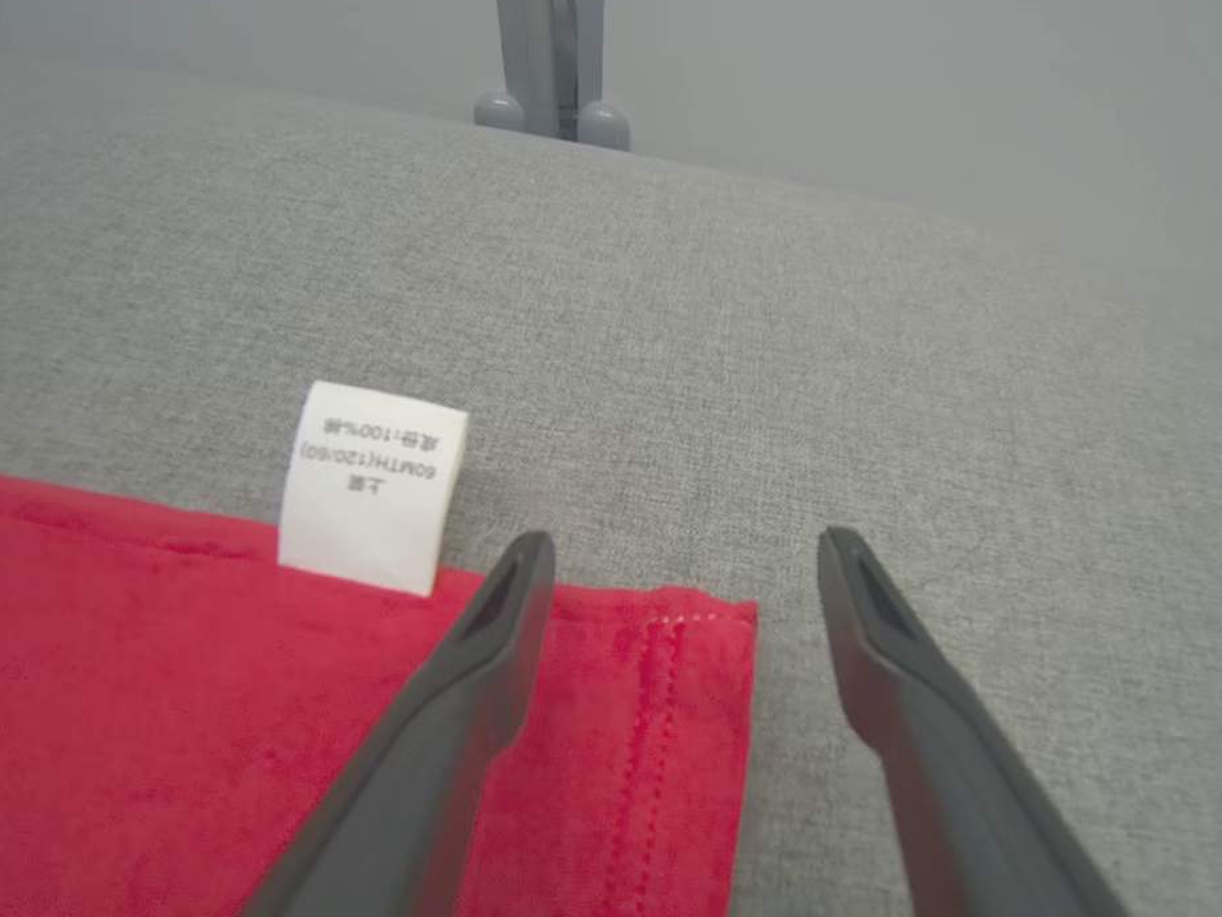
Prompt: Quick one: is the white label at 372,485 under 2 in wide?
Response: Yes.

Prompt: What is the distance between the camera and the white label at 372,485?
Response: 10.2 cm.

